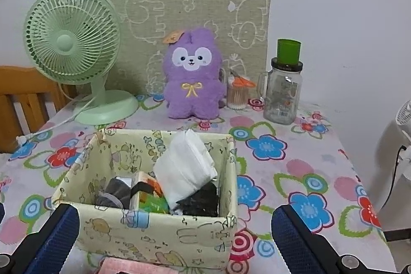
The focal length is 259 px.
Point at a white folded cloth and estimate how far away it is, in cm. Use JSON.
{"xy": [185, 167], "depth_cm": 31.8}
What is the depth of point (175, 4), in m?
0.593
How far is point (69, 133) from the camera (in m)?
0.567
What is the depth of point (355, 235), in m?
0.288
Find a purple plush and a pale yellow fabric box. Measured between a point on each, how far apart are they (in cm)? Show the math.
Purple plush: at (193, 75), depth ≈ 56.5 cm
Pale yellow fabric box: at (159, 236), depth ≈ 24.6 cm
Offset in the image plane ≈ 24.3 cm
Depth offset = 56.5 - 24.6 = 31.9 cm
Total distance = sqrt(offset in the image plane^2 + depth offset^2) = sqrt(24.3^2 + 31.9^2) = 40.1 cm
